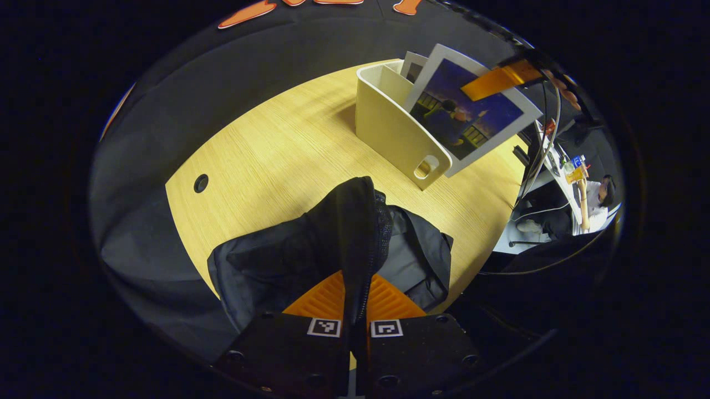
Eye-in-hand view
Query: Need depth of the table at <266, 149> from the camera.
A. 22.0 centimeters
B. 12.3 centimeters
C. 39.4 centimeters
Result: C.
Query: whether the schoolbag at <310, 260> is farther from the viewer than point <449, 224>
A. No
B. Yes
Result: A.
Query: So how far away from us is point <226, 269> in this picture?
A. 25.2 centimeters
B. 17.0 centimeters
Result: A.
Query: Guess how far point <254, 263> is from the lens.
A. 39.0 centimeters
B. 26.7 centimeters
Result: B.
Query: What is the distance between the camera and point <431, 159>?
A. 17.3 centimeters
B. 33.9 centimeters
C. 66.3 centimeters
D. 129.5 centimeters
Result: B.
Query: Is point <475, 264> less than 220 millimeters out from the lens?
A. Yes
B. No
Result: B.
